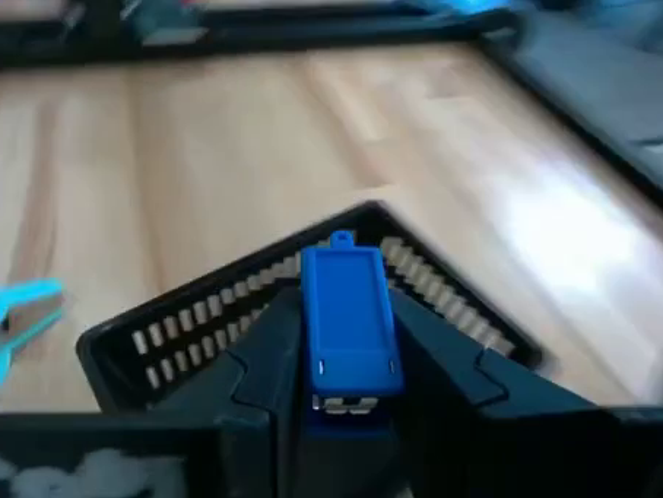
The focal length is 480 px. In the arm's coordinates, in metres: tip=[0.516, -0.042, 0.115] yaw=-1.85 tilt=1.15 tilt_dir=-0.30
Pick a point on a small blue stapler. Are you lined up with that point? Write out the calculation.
Small blue stapler: pixel (348, 329)
Going straight down, the gripper lands at: (351, 316)
Error right in the picture ≈ -0.003 m
Error up in the picture ≈ -0.014 m
Picture right, in the arm's axes = (cos(yaw), sin(yaw)) = (cos(-1.85), sin(-1.85)) = (-0.276, -0.961)
Picture up, in the arm's axes = (-sin(yaw), cos(yaw)) = (0.961, -0.276)
Move = error right · picture right + error up · picture up = -0.003 · (-0.276, -0.961) + (-0.014) · (0.961, -0.276) = (-0.013, 0.007) m
Target = tip + move = (0.516, -0.042) + (-0.013, 0.007) = (0.503, -0.035) m
Length of the move = √((-0.013)² + 0.007²) = 0.015 m
Lined up (within 0.02 m)? 0.015 < 0.02, so yes
